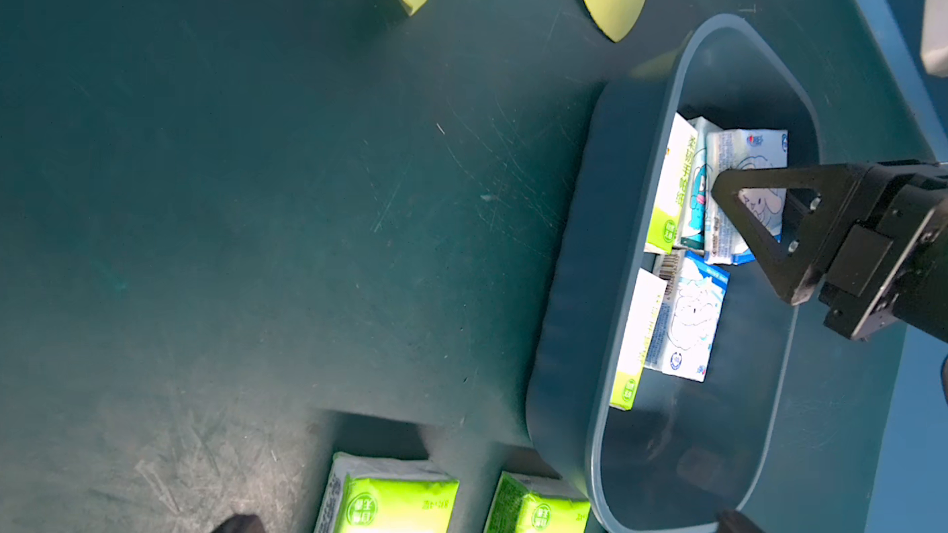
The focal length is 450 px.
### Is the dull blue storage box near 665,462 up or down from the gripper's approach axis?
You'd move down.

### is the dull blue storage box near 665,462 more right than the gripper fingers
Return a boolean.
true

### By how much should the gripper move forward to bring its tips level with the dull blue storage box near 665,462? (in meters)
Looks like 0.140 meters.

